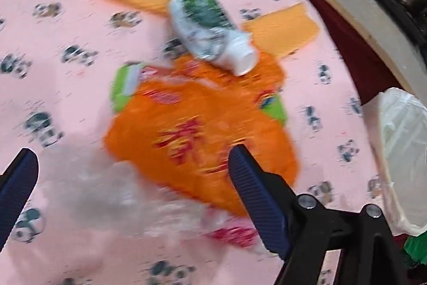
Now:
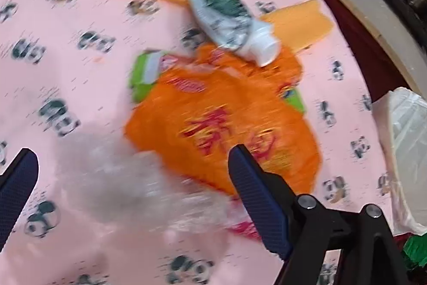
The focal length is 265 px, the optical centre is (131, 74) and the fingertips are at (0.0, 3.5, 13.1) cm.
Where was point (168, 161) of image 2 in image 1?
[143, 170]
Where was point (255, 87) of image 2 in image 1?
[230, 96]
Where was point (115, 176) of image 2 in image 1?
[92, 185]
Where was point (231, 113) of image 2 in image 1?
[204, 124]
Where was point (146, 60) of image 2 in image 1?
[127, 72]
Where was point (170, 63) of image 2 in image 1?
[149, 75]
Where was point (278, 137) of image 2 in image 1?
[251, 146]
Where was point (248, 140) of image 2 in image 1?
[220, 150]
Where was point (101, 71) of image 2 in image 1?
[83, 84]
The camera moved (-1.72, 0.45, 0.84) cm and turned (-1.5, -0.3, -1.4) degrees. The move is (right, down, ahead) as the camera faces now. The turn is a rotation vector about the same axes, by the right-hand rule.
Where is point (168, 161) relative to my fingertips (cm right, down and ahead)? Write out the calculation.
Match in image 1: (143, 170)
Lens distortion: small
Corrected for the turn = (143, 170) rotated by (1.5, 0.3, 1.4) degrees = (142, 163)
Shift in x = 142 - 168 = -26 px
Pixels from centre = 142 - 131 = 11 px
Depth = (focal length × move right - pixels from centre × move ahead) / shift = (265 × (-1.72) - 11 × 0.84) / (-26) = (-455.8 - 9.24) / (-26) = -465.04 / (-26) = 17.9 cm
Right of the camera ≈ 2.6 cm
Down from the camera ≈ 6.1 cm
Offset = (right, down, depth) - fingertips = (2.6, 6.1, 17.9) - (0.0, 3.5, 13.1) = (2.6, 2.6, 4.8) cm
Would closing now pinch that exact spot? no
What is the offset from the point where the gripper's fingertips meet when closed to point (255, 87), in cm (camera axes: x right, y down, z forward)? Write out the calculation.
Match in image 1: (230, 96)
Lens distortion: too large to triangulate
Depth by eye ≈ 18.2 cm
Right of the camera ≈ 9.2 cm
Down from the camera ≈ 1.0 cm
Offset = (right, down, depth) - fingertips = (9.2, 1.0, 18.2) - (0.0, 3.5, 13.1) = (9.2, -2.5, 5.1) cm
Would closing now pinch that exact spot? no
